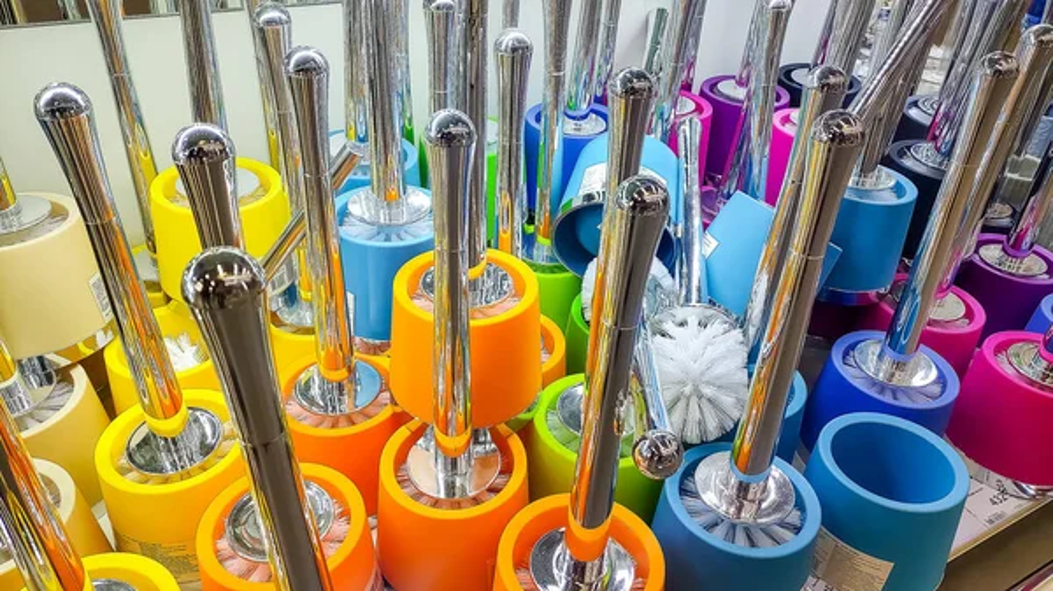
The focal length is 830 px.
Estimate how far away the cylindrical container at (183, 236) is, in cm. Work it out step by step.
Opposite edges: (174, 165), (174, 299)
Actual size ≈ 6.4 cm
Size in pixels = 299 − 165 = 134 px
Depth = focal length × actual size ÷ size in pixels = 830 × 6.4 ÷ 134 = 39.6 cm
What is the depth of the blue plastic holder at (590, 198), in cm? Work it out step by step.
Opposite edges: (584, 147), (584, 273)
Actual size ≈ 6.6 cm
Size in pixels = 273 − 147 = 126 px
Depth = focal length × actual size ÷ size in pixels = 830 × 6.6 ÷ 126 = 43.5 cm
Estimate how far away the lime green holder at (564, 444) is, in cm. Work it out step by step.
Opposite edges: (552, 383), (648, 522)
Actual size ≈ 7.4 cm
Size in pixels = √((648 − 552)² + (522 − 383)²) = 169 px
Depth = focal length × actual size ÷ size in pixels = 830 × 7.4 ÷ 169 = 36.3 cm
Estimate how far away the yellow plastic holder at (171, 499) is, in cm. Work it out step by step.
Opposite edges: (184, 390), (184, 583)
Actual size ≈ 7.5 cm
Size in pixels = 583 − 390 = 193 px
Depth = focal length × actual size ÷ size in pixels = 830 × 7.5 ÷ 193 = 32.3 cm
